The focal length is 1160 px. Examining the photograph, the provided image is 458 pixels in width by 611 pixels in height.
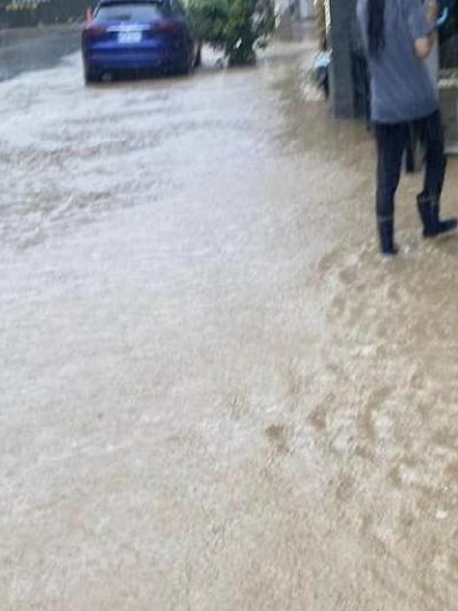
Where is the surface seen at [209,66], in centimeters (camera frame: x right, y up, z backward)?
(-37, 486, -2492)

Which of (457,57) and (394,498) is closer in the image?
(394,498)

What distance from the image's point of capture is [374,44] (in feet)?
21.8

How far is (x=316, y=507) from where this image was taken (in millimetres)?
3845

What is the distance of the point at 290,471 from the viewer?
13.6 feet

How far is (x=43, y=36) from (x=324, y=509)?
168 ft

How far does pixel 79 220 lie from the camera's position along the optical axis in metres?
9.24

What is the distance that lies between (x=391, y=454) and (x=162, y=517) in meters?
0.90

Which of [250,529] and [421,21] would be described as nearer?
[250,529]

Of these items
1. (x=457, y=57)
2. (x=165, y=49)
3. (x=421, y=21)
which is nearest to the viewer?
(x=421, y=21)

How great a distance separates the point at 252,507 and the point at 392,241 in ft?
11.1

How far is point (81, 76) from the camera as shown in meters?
25.2

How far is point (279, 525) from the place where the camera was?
3741mm

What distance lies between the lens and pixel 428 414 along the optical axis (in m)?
4.55

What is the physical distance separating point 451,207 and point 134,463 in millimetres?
4417

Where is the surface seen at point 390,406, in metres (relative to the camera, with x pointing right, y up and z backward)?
(0.65, -0.41, -4.67)

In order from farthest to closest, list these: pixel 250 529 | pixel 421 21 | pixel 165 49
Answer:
pixel 165 49 → pixel 421 21 → pixel 250 529

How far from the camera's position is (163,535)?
3771 millimetres

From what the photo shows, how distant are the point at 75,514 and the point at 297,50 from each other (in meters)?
24.9

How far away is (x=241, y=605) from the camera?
129 inches

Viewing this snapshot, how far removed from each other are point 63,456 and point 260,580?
1363 millimetres

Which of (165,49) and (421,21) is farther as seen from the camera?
(165,49)

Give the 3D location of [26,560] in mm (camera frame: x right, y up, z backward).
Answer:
(-655, -822, -3710)
